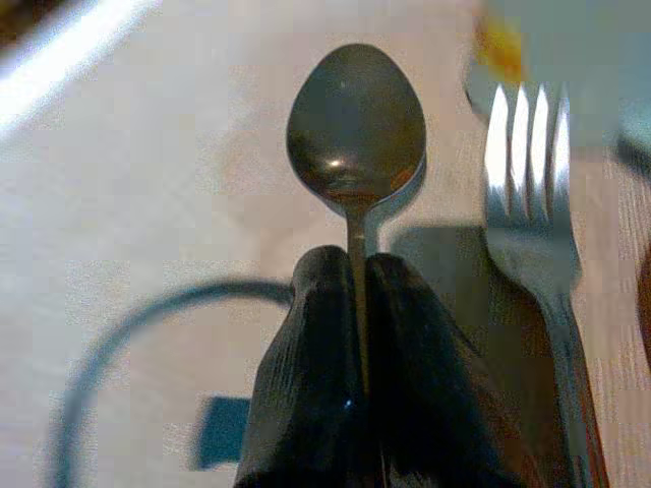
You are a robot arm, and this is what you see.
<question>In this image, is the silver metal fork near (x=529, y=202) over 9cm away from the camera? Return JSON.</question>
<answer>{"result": true}</answer>
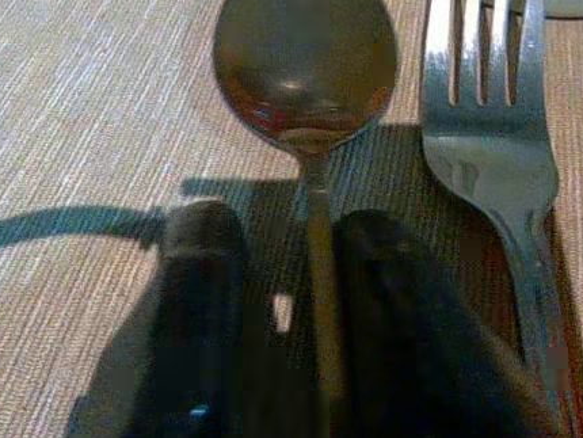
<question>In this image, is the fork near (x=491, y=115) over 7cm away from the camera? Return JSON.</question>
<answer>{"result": true}</answer>
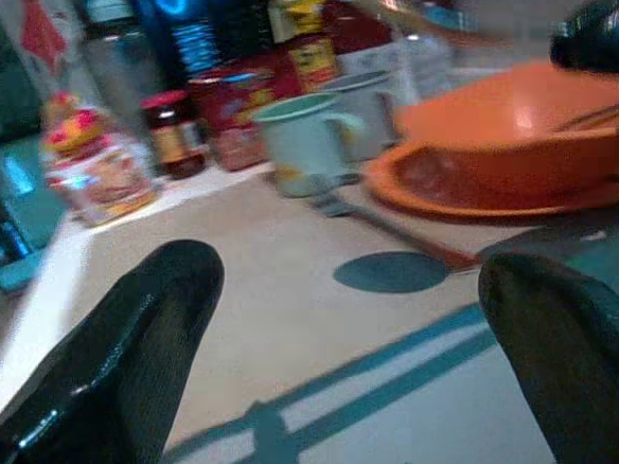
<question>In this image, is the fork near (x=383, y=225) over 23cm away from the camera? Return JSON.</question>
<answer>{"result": true}</answer>
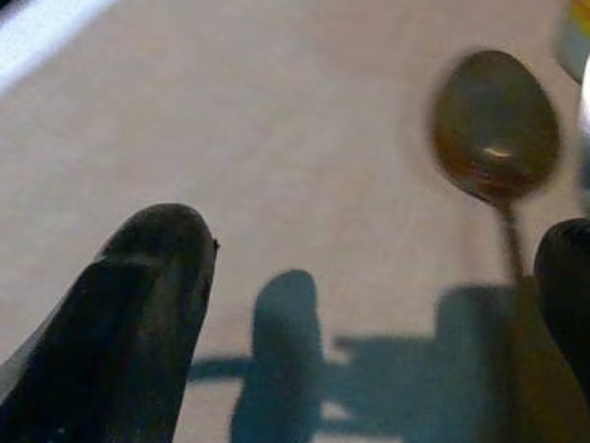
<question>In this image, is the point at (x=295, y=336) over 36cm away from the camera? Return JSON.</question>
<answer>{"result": false}</answer>
